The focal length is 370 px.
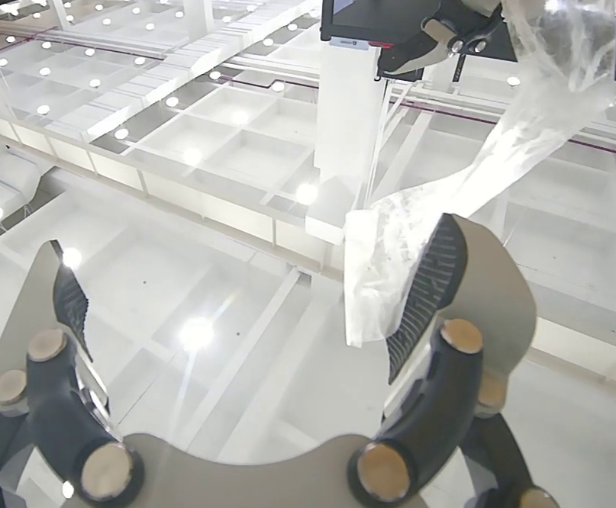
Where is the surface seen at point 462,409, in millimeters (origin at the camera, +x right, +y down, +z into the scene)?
(28, 29, 75)

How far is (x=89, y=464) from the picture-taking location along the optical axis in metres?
0.058

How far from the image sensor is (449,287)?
9.0 centimetres

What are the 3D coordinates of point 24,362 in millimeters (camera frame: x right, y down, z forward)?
(-62, 25, 76)

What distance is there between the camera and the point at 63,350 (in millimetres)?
76

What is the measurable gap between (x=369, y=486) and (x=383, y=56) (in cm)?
26.5

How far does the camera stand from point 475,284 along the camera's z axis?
0.087 meters

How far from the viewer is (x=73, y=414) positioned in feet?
0.222

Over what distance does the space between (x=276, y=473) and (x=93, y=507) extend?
28mm

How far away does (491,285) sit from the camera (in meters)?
0.087

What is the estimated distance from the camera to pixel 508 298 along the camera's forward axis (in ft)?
0.284

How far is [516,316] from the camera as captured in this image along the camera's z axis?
85mm

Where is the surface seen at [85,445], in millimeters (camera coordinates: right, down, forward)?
(-39, 34, 64)

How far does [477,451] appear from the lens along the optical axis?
8.1 centimetres
